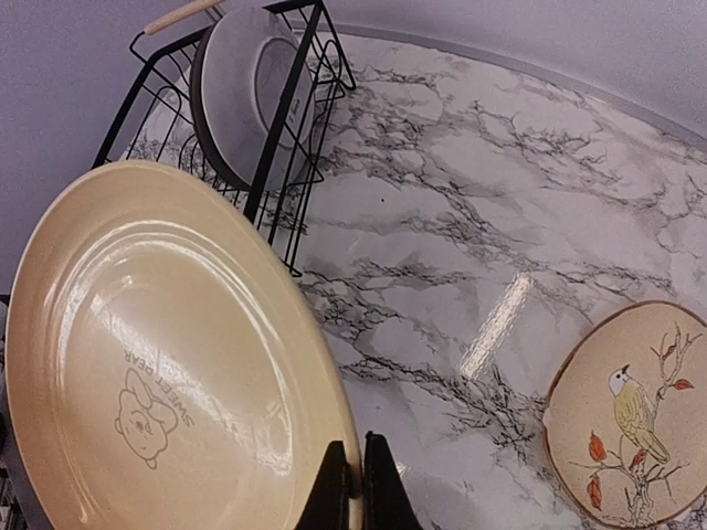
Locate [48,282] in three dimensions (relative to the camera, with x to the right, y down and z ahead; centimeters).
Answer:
(-14.8, 1.0, 15.0)

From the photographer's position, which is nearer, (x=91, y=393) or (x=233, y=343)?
(x=233, y=343)

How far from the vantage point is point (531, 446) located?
0.28 m

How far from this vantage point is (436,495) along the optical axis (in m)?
0.30

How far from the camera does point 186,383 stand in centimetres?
12.8

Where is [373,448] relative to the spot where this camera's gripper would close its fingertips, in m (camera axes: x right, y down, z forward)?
(0.005, -0.007, -0.011)

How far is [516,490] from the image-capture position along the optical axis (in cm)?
27.5

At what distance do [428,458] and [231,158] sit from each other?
1.107ft

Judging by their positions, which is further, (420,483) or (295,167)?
(295,167)

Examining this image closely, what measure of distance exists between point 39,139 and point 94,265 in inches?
28.89

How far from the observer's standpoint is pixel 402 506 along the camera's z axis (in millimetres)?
62

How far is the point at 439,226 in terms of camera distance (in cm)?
38.9

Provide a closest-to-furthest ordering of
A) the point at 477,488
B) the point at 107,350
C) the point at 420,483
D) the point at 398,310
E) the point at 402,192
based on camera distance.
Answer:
the point at 107,350
the point at 477,488
the point at 420,483
the point at 398,310
the point at 402,192

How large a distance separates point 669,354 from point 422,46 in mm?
497

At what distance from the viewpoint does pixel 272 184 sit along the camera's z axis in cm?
41.5

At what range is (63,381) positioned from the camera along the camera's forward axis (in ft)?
0.51

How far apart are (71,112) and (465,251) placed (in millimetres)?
812

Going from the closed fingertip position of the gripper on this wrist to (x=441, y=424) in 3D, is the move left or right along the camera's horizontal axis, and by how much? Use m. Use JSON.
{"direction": "right", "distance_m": 0.087}

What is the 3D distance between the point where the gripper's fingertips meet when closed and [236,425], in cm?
4.7

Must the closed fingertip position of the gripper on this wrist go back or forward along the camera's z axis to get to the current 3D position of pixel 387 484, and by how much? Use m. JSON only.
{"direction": "back", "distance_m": 0.025}

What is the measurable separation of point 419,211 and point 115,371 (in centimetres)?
33.3

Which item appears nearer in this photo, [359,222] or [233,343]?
[233,343]

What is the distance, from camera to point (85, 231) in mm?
143

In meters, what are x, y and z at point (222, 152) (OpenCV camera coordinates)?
(-0.115, -0.102, 0.335)

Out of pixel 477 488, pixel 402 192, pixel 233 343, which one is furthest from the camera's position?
pixel 402 192

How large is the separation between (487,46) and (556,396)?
44.6cm

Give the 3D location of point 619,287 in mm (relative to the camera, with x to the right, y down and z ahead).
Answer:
(260, 24, 297)
